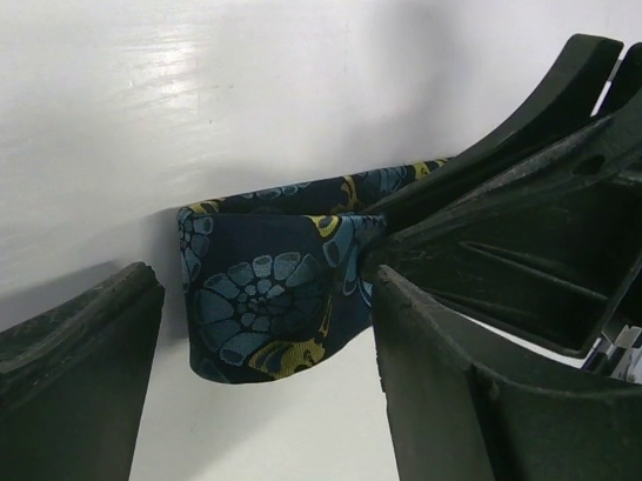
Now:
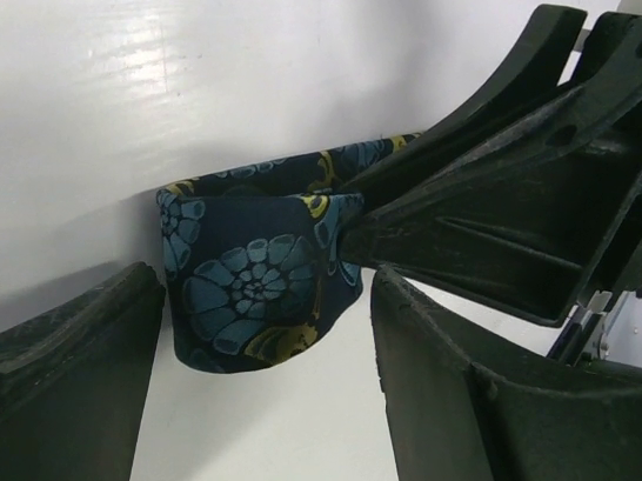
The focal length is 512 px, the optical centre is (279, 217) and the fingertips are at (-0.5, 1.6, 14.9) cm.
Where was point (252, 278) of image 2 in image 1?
[257, 292]
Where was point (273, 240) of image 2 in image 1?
[278, 257]
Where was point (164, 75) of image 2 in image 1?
[197, 104]
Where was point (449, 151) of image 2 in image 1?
[476, 178]
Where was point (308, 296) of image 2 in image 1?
[315, 313]
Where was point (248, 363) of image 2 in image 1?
[252, 375]
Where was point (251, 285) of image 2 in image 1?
[255, 299]
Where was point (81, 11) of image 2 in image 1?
[125, 44]
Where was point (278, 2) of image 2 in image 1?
[306, 33]
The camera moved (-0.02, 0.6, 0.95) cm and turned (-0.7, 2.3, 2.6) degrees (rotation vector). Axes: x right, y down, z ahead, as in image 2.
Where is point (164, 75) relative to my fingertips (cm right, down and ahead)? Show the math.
In image 1: (197, 104)
Lens distortion: small
Corrected for the turn = (197, 104) rotated by (0.7, -2.3, -2.6) degrees = (170, 101)
Parallax in y = 101 − 75 = 26 px
Pixels from centre = 101 − 217 = -116 px
Depth = (focal length × move down − pixels from centre × move ahead) / parallax = (512 × 0.6 − (-116) × 0.95) / 26 = (307.2 − (-110.2)) / 26 = 417.4 / 26 = 16.1 cm
Right of the camera = (x − centre x) × depth / focal length = (164 − 279) × 16.1 / 512 = -3.6 cm
Down from the camera = (y − centre y) × depth / focal length = (75 − 217) × 16.1 / 512 = -4.5 cm
From the fingertips = (right, down, depth) − fingertips = (-3.6, -4.5, 16.1) − (-0.5, 1.6, 14.9) = (-3.1, -6.1, 1.2) cm
Is that point where the fingertips would close? no
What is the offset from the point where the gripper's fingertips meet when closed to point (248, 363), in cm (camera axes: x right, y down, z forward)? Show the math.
In image 1: (252, 375)
Lens distortion: small
Corrected for the turn = (252, 375) rotated by (0.7, -2.3, -2.6) degrees = (239, 370)
Parallax in x = 239 − 248 = -9 px, too small to triangulate
Depth ≈ 14.8 cm
Right of the camera = (x − centre x) × depth / focal length = (248 − 279) × 14.8 / 512 = -0.9 cm
Down from the camera = (y − centre y) × depth / focal length = (363 − 217) × 14.8 / 512 = 4.2 cm
From the fingertips = (right, down, depth) − fingertips = (-0.9, 4.2, 14.8) − (-0.5, 1.6, 14.9) = (-0.4, 2.6, -0.1) cm
Is that point where the fingertips would close? maybe
